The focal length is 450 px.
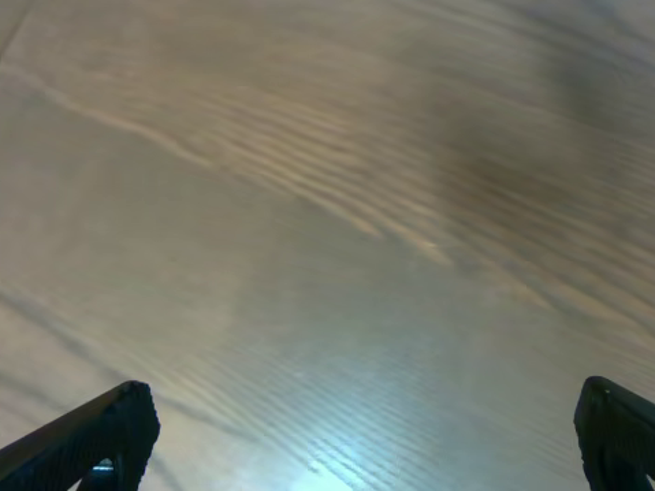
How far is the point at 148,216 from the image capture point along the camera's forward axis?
0.41m

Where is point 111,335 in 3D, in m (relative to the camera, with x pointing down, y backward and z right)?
(0.078, -0.393, -0.185)

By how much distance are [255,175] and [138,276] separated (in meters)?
0.14

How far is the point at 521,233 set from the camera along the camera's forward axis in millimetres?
321

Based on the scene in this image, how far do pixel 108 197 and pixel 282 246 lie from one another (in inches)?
7.03

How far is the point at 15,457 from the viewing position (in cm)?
6.5

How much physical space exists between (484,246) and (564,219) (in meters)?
0.06

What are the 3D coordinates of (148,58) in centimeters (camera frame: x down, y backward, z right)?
(-18.2, -44.1, -17.3)

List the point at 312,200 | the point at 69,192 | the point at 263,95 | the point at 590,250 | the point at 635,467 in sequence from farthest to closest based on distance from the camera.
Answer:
1. the point at 69,192
2. the point at 263,95
3. the point at 312,200
4. the point at 590,250
5. the point at 635,467

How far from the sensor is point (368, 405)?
327mm

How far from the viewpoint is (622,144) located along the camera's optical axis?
31.4 centimetres

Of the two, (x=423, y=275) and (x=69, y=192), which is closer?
(x=423, y=275)

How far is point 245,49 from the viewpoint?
1.358 ft

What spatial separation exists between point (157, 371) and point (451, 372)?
23.8 centimetres

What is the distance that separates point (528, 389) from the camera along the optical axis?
30.1cm

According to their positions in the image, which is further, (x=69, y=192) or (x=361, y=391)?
(x=69, y=192)

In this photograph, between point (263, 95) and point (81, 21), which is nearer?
point (263, 95)

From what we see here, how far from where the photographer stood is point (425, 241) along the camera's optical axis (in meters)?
0.34

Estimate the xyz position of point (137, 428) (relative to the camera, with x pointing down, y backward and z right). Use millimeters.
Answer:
(37, -92, -38)

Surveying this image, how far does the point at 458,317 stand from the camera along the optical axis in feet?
1.06

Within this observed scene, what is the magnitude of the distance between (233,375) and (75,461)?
295mm

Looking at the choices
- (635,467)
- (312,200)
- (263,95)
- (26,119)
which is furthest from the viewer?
(26,119)

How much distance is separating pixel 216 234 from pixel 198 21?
0.703ft
